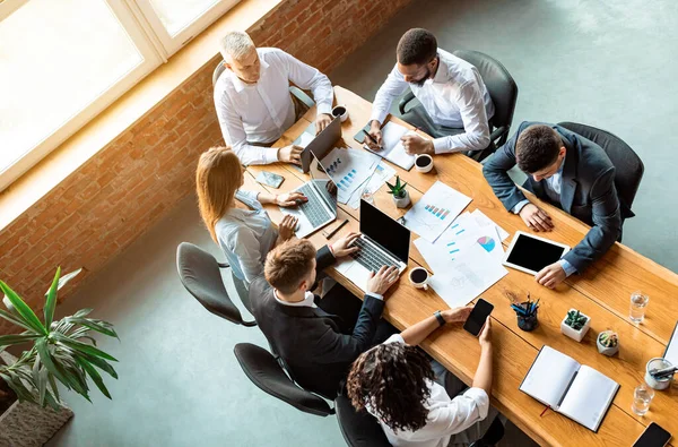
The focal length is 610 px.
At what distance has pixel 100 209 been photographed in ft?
13.8

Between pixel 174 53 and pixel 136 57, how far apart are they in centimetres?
26

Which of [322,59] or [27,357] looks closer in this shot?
[27,357]

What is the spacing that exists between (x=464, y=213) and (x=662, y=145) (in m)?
1.87

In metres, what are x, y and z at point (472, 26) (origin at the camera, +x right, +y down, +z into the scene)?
(1.09, -1.61, 4.99)

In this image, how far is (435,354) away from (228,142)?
1.83 metres

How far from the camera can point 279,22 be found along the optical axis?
4.47 meters

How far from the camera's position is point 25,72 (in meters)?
3.88

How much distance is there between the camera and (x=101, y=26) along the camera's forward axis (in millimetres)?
4012

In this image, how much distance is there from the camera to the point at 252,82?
350 cm

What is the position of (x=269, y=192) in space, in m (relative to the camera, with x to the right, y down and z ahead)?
(-0.38, -0.17, 3.32)

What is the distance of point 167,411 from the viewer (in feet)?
12.2

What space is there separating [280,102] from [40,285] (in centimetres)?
210

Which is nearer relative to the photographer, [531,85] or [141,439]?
[141,439]

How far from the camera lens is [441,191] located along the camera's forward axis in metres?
3.07

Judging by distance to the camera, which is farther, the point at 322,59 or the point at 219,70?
the point at 322,59

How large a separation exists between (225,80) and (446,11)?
95.2 inches

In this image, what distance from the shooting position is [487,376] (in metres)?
2.42

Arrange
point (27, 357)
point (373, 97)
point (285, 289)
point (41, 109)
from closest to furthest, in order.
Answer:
1. point (285, 289)
2. point (27, 357)
3. point (41, 109)
4. point (373, 97)

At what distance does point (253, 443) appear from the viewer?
352 centimetres

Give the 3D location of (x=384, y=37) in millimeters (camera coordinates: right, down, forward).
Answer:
(385, -1558, 5133)

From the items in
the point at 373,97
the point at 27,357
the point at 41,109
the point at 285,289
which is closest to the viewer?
the point at 285,289

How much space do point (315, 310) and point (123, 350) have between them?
6.25 feet
